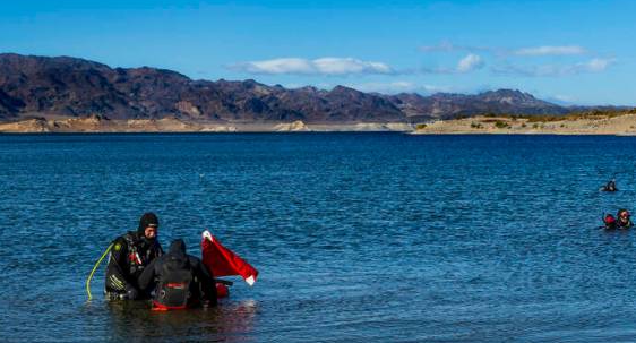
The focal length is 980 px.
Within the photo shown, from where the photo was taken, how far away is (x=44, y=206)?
4458cm

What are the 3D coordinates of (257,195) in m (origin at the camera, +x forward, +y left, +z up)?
(51.62, 3.15, -1.25)

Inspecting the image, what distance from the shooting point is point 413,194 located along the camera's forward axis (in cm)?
4917

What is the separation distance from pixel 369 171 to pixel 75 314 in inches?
2454

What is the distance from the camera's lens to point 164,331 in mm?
15342

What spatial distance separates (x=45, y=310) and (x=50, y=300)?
3.83 feet

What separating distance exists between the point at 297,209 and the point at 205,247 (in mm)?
20267

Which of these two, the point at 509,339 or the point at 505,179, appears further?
the point at 505,179

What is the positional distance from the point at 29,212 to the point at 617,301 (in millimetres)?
29795

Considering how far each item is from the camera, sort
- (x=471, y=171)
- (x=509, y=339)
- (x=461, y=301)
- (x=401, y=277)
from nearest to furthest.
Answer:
(x=509, y=339)
(x=461, y=301)
(x=401, y=277)
(x=471, y=171)

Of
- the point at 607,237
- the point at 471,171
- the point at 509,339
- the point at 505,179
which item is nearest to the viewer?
the point at 509,339

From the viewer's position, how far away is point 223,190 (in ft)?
186

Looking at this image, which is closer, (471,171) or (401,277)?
(401,277)

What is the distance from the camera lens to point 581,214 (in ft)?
121

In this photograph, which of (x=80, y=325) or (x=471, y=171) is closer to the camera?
(x=80, y=325)

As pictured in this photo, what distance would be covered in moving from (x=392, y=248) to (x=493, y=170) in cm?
5279

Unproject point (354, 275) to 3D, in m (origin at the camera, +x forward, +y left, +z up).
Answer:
(21.10, -0.80, -2.25)

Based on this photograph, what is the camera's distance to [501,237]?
1137 inches

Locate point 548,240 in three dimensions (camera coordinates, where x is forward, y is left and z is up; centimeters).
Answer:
(2775, -662, -199)

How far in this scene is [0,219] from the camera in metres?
38.3

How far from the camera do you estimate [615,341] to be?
1347 cm

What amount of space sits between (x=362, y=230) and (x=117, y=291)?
45.7ft

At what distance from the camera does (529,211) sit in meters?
38.3
